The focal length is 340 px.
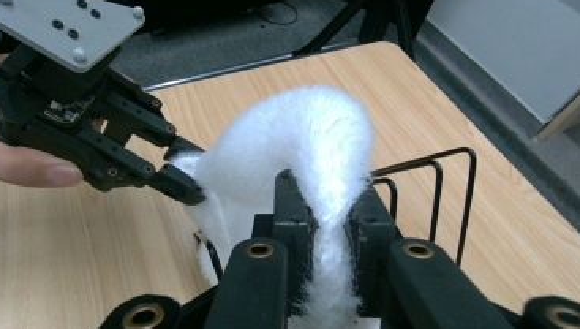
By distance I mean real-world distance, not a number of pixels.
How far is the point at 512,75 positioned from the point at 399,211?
4.151ft

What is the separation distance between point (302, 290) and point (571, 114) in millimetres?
1516

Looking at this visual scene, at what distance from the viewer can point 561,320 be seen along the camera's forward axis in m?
0.052

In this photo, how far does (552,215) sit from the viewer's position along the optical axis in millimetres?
389

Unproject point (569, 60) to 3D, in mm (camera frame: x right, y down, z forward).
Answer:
(924, -342, 1135)

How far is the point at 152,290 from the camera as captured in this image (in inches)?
11.85

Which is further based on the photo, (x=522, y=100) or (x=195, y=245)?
(x=522, y=100)

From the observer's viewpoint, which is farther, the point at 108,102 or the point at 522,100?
the point at 522,100

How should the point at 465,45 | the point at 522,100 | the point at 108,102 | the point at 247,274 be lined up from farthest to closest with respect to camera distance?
the point at 465,45 → the point at 522,100 → the point at 108,102 → the point at 247,274

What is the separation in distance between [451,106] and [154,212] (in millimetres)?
407

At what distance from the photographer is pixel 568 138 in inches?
52.48

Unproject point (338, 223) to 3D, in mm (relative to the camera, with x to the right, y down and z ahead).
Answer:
(13, 15, 89)

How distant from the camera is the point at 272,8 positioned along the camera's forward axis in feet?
5.542

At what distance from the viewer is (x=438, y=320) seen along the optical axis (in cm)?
5.1

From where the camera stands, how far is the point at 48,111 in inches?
7.15

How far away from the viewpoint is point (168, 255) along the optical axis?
321 mm

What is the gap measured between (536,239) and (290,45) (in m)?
1.348

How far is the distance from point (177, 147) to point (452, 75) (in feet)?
5.082

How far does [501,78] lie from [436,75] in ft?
0.838

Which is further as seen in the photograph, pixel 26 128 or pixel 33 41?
pixel 26 128

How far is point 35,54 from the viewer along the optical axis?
0.529 feet

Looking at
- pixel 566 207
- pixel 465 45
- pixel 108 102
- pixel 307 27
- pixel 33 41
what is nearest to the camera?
pixel 33 41

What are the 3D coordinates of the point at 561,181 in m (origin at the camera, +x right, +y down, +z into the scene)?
(0.963, 0.059, 1.205)
